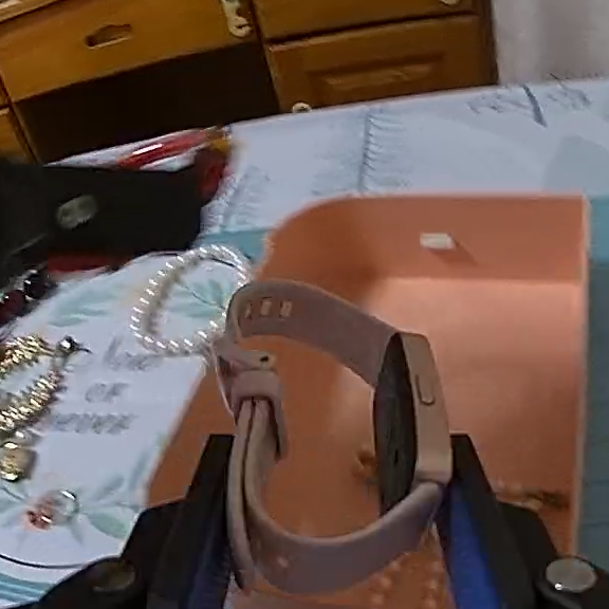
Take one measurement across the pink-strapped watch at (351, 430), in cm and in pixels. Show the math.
Physical span ~ 3.8 cm
Opposite edges: (234, 442), (447, 422)
Apparent span = sqrt((447 - 234)**2 + (442 - 422)**2) = 214 px
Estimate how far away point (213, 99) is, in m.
1.08
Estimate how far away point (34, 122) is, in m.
1.11
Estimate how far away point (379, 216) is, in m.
0.29
